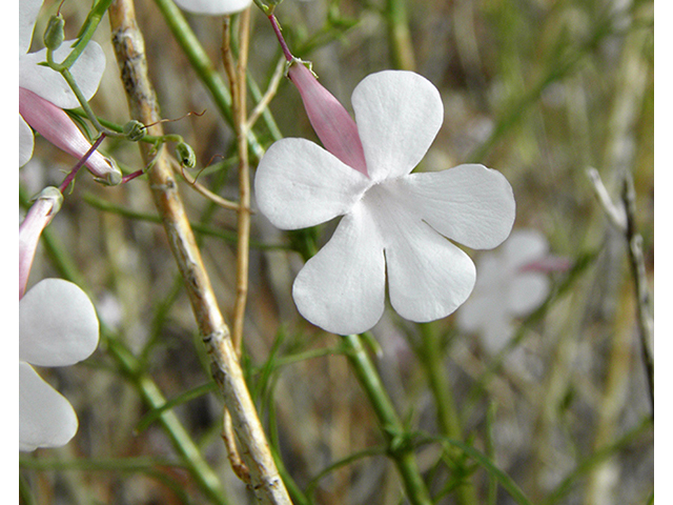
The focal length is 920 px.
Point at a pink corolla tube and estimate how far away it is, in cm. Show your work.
Position in the image: (64, 134)
Edge pixels: (19, 94), (119, 182)
Size in the image = sqrt((119 - 19)^2 + (182 - 94)^2) = 133 px
Physical size ≈ 1.1 cm
Distance = focal length * physical size / size in the image = 920 * 1.1 / 133 = 7.6 cm
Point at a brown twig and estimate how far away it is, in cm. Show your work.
Position in the image: (244, 165)
Edge pixels: (238, 351), (241, 14)
Size in the image = sqrt((241 - 238)^2 + (351 - 14)^2) = 337 px
Physical size ≈ 3.4 cm
Distance = focal length * physical size / size in the image = 920 * 3.4 / 337 = 9.3 cm
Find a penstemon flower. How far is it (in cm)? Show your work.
Position in the image: (381, 204)
Edge pixels: (294, 61), (429, 320)
Size in the image = sqrt((429 - 294)^2 + (320 - 61)^2) = 292 px
Physical size ≈ 2.4 cm
Distance = focal length * physical size / size in the image = 920 * 2.4 / 292 = 7.6 cm
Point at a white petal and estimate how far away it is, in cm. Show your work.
Position in the image: (419, 260)
Edge pixels: (375, 186), (449, 312)
Size in the image = sqrt((449 - 375)^2 + (312 - 186)^2) = 146 px
Physical size ≈ 1.2 cm
Distance = focal length * physical size / size in the image = 920 * 1.2 / 146 = 7.6 cm
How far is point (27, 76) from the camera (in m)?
0.07
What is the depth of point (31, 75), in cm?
7.4
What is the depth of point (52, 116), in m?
0.07
